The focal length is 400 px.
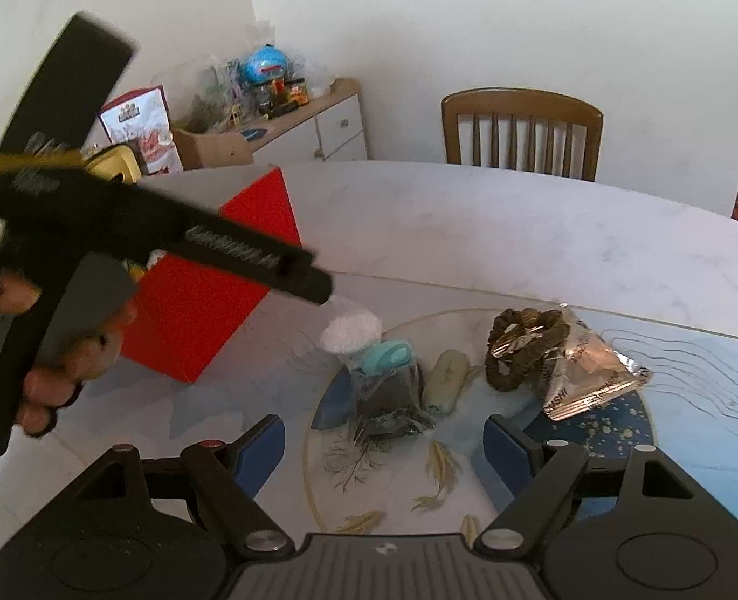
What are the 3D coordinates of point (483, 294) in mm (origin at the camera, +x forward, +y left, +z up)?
(352, -102, 6)

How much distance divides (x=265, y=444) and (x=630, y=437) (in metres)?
0.238

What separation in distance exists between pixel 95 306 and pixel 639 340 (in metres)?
0.368

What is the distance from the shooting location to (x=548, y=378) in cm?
23.6

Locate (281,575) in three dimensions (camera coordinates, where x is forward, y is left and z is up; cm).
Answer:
(4.6, 1.3, -3.8)

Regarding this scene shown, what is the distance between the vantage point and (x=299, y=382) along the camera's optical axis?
1.000 feet

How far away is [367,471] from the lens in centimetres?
23.8

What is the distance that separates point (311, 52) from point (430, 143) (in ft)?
1.651

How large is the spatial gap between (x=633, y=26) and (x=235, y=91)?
1122mm

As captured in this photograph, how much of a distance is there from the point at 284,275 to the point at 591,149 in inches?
40.27

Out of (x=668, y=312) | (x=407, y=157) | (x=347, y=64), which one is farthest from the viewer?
(x=407, y=157)

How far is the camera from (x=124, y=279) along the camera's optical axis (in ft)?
0.516

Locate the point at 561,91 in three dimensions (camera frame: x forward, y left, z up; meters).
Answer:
(0.948, -0.538, 0.604)

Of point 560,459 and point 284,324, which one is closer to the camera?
point 560,459

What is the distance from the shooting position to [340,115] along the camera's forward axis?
1.093m

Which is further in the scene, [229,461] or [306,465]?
[306,465]

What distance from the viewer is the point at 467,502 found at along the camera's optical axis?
0.211 metres

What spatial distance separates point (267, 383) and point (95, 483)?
247 mm

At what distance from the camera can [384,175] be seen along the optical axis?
0.593 meters

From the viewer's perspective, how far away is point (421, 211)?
48.8cm

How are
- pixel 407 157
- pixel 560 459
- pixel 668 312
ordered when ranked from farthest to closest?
1. pixel 407 157
2. pixel 668 312
3. pixel 560 459

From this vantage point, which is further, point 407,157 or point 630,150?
point 407,157

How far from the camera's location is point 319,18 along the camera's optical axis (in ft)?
3.450
